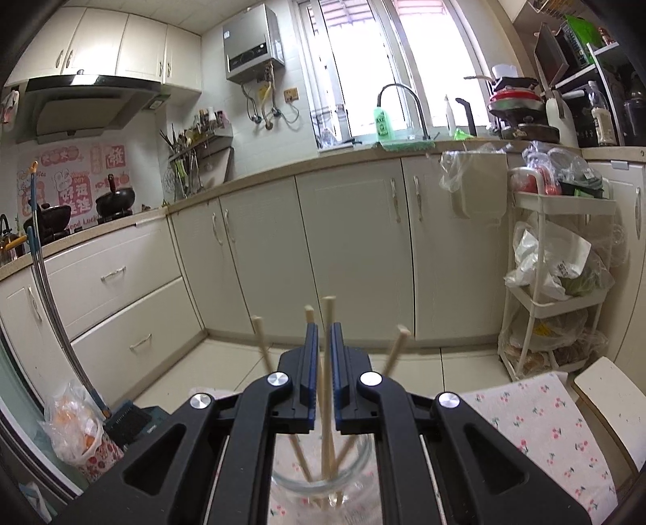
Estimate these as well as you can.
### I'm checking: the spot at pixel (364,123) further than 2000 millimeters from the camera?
no

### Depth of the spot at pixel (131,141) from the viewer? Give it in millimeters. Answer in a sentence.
The range from the camera to the spot at pixel (131,141) is 1197 millimeters.

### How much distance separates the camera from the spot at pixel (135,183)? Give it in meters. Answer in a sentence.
Relative to the camera, the spot at pixel (135,183) sits at a depth of 1.297 meters.

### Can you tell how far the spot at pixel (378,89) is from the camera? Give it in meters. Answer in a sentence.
From the viewpoint of this photo, the spot at pixel (378,89) is 1.179 meters away.

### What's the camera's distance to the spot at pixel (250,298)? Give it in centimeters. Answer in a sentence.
The spot at pixel (250,298) appears at a camera distance of 110.2 centimeters.

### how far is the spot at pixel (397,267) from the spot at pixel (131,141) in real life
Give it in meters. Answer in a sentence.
The distance of the spot at pixel (131,141) from the spot at pixel (397,267) is about 1.930 meters.

